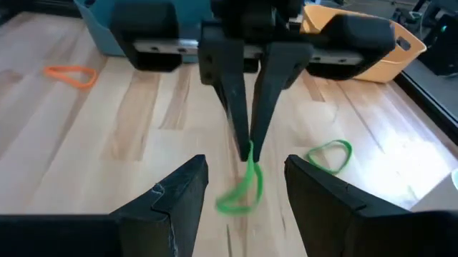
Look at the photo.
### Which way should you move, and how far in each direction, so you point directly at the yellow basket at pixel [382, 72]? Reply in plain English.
Before approaching the yellow basket, the arm must first move 27.1 centimeters right and 0.0 centimeters up.

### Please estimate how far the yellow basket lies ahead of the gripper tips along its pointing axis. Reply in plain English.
In the gripper's forward direction, the gap from the tips to the yellow basket measures 33.5 centimeters.

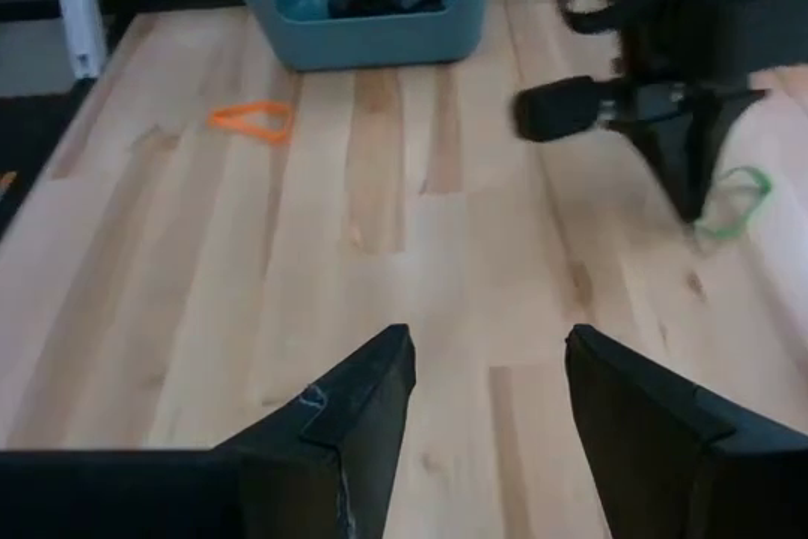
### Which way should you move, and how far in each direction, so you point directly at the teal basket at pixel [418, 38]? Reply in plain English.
Before approaching the teal basket, the arm must first move 3.9 centimeters left and 9.0 centimeters up.

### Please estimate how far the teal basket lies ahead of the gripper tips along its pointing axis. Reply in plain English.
In the gripper's forward direction, the gap from the tips to the teal basket measures 33.9 centimeters.

